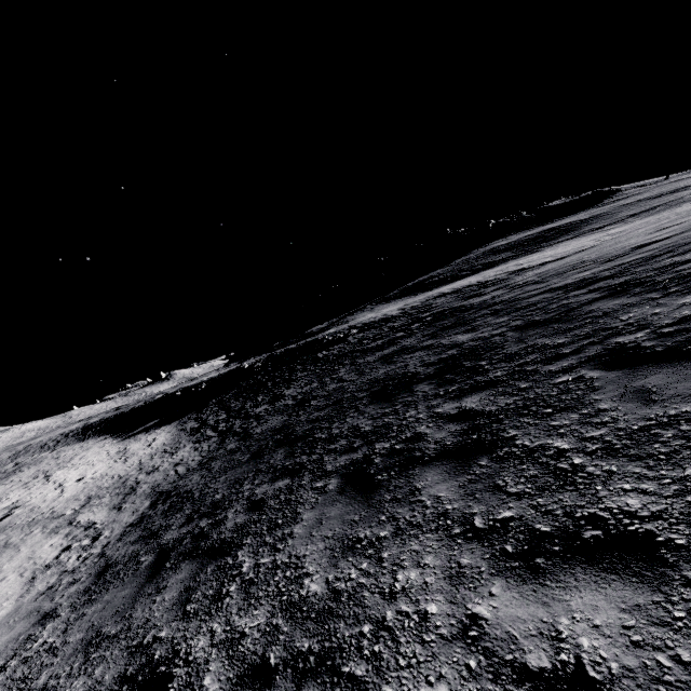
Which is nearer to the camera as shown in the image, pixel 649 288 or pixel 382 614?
pixel 382 614

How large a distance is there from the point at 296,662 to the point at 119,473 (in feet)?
62.2

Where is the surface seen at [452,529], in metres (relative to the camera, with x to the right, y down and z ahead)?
(1.01, 1.73, 3.26)

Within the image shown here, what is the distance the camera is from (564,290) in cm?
1018

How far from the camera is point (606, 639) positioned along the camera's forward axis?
1.82m

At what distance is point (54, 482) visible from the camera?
1945 centimetres

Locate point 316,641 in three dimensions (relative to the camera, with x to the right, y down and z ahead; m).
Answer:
(-0.23, 2.38, 2.78)

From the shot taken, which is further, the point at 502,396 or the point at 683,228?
the point at 683,228

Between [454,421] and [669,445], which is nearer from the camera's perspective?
[669,445]

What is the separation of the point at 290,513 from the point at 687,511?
4.68 m

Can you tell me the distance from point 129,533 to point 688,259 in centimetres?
1507

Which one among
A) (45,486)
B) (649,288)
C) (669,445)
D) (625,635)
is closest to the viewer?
(625,635)

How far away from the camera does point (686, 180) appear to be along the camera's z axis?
168 ft

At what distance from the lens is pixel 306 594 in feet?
11.2

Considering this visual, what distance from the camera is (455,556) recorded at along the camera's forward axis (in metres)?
2.91

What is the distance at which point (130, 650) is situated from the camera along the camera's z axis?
406 centimetres

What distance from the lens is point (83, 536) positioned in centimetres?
1066

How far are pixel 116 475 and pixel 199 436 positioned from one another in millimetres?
4137

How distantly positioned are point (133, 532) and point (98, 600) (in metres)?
3.63

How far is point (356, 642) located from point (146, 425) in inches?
1286

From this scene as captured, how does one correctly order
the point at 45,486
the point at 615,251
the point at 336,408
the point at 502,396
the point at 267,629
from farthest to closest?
the point at 45,486 > the point at 615,251 > the point at 336,408 > the point at 502,396 > the point at 267,629

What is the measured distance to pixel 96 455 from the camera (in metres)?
24.4

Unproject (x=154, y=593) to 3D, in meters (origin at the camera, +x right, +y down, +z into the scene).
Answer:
(-2.86, 3.71, 5.18)
